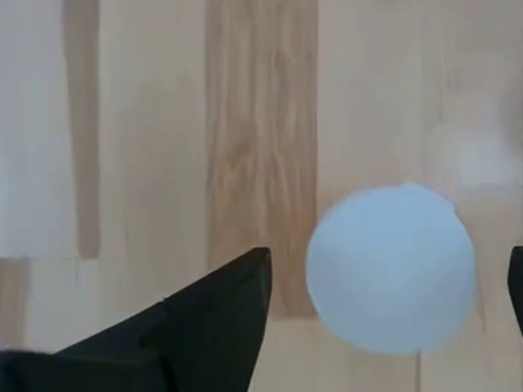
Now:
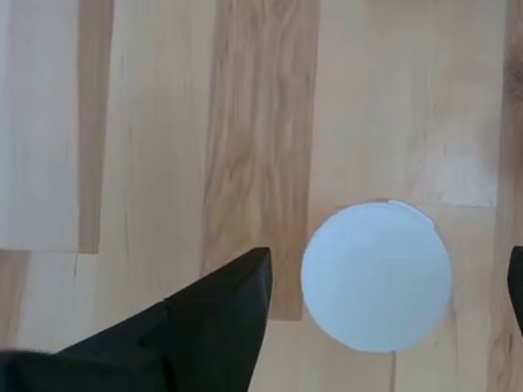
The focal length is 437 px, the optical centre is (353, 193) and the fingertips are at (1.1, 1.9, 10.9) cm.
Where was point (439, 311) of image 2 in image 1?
[463, 302]
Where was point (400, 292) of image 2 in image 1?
[417, 284]
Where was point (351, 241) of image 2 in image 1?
[358, 228]
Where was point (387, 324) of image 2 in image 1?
[405, 320]
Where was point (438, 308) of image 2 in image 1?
[461, 300]
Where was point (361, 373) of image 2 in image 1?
[385, 377]
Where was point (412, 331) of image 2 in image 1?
[434, 327]
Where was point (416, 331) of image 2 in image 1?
[438, 327]
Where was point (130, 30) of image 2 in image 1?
[118, 22]
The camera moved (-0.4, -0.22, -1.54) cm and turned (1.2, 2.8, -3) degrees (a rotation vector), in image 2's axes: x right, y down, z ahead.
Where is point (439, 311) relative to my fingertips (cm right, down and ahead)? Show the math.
Same point in image 1: (463, 302)
Lens distortion: small
With the camera's turn undone = (463, 302) rotated by (-1.2, -2.8, 3) degrees = (435, 316)
Disparity in y = 316 - 311 = 5 px, too small to triangulate
Estimated depth ~ 12.9 cm
Right of the camera = (x - centre x) * depth / focal length = (439 - 353) * 12.9 / 437 = 2.5 cm
Down from the camera = (y - centre y) * depth / focal length = (311 - 193) * 12.9 / 437 = 3.5 cm
Offset = (right, down, depth) - fingertips = (2.5, 3.5, 12.9) - (1.1, 1.9, 10.9) = (1.4, 1.6, 2.0) cm
Between the fingers? no
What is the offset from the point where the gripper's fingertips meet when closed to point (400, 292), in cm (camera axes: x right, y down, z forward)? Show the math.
Same point in image 1: (417, 284)
Lens distortion: small
With the camera's turn undone = (417, 284) rotated by (-1.2, -2.8, 3) degrees = (391, 296)
Disparity in x = 391 - 400 = -9 px, too small to triangulate
Estimated depth ~ 12.8 cm
Right of the camera = (x - centre x) * depth / focal length = (400 - 353) * 12.8 / 437 = 1.4 cm
Down from the camera = (y - centre y) * depth / focal length = (292 - 193) * 12.8 / 437 = 2.9 cm
Offset = (right, down, depth) - fingertips = (1.4, 2.9, 12.8) - (1.1, 1.9, 10.9) = (0.3, 1.0, 1.9) cm
Between the fingers? maybe
